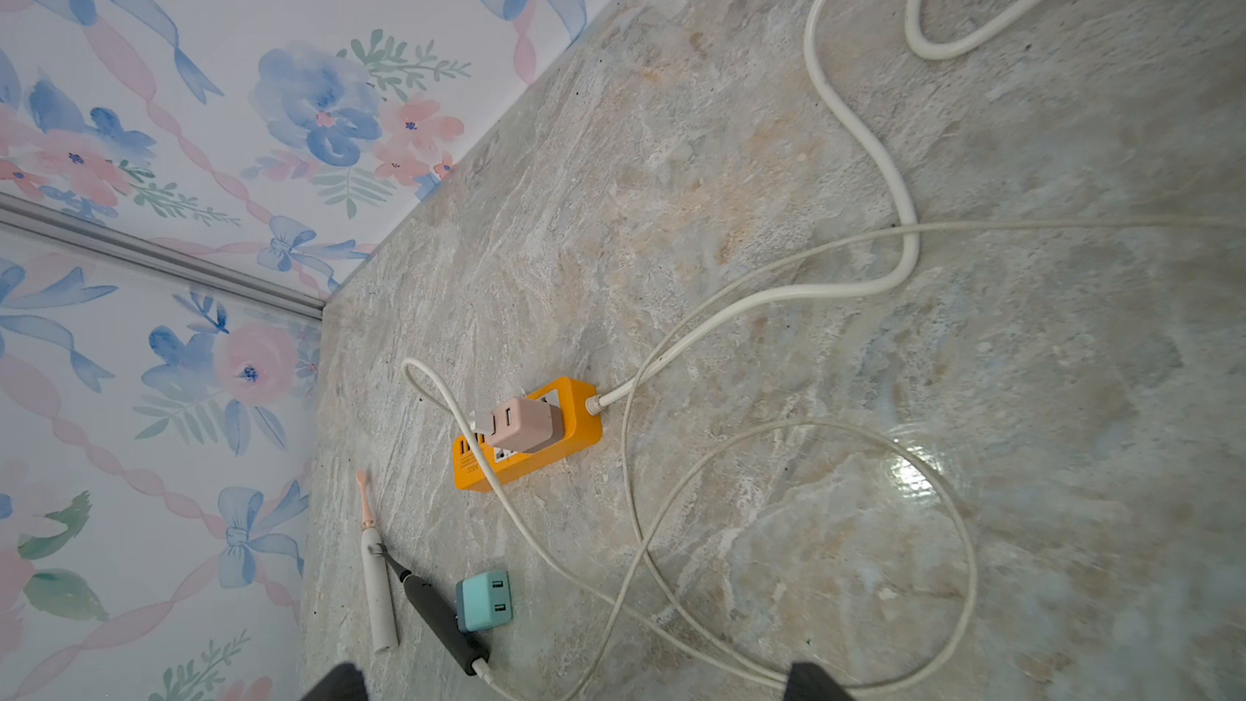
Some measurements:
Prompt: Is the teal adapter at pixel (482, 595)'s width bigger than 0.02 metres? Yes or no?
Response: Yes.

